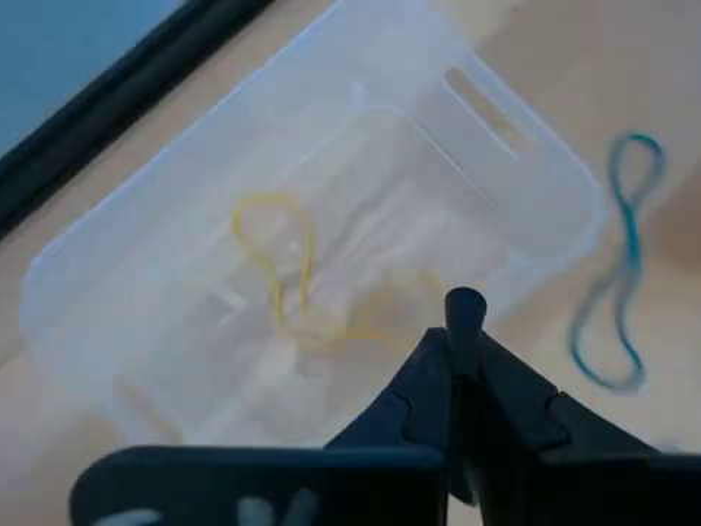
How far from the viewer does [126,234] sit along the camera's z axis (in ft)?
0.87

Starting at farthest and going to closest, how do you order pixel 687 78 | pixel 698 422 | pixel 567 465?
pixel 687 78, pixel 698 422, pixel 567 465

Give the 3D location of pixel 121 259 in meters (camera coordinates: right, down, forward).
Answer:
(-0.121, -0.002, 0.265)

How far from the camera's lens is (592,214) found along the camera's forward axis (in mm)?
251

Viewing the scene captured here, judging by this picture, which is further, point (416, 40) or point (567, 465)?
point (416, 40)

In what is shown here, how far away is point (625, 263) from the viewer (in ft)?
0.81

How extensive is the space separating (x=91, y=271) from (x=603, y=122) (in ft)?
0.96

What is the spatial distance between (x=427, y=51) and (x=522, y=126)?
6.9 cm

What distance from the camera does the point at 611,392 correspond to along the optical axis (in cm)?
24.0

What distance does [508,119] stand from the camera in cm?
25.9

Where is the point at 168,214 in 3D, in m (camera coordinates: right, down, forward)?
(-0.097, -0.026, 0.266)

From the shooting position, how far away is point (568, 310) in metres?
0.25

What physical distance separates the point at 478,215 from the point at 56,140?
0.23m

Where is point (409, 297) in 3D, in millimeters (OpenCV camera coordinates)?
(32, 18, 252)

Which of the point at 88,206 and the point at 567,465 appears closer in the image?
the point at 567,465

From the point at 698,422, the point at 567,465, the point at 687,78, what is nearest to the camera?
the point at 567,465

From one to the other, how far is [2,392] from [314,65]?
0.787 feet

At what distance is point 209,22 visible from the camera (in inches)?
10.68

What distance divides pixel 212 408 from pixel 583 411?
0.22m

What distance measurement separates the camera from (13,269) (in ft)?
0.88

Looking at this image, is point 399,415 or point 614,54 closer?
point 399,415

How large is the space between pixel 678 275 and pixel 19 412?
0.36 meters

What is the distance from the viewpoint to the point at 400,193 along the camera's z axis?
258mm
